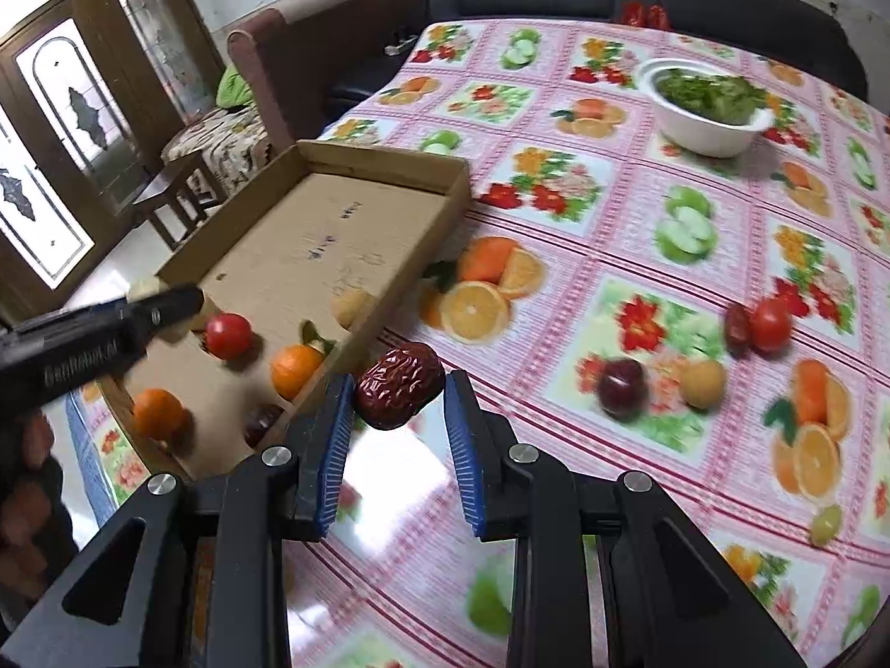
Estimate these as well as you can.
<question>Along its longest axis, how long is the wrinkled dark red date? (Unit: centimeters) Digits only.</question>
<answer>3.0</answer>
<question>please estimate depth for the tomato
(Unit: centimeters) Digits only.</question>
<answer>23.8</answer>
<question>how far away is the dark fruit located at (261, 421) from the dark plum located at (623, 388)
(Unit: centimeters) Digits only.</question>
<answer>18.7</answer>
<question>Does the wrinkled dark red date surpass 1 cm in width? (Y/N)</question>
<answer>Y</answer>
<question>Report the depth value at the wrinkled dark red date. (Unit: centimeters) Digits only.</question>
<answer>11.0</answer>
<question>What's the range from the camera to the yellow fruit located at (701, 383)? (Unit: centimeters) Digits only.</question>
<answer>14.3</answer>
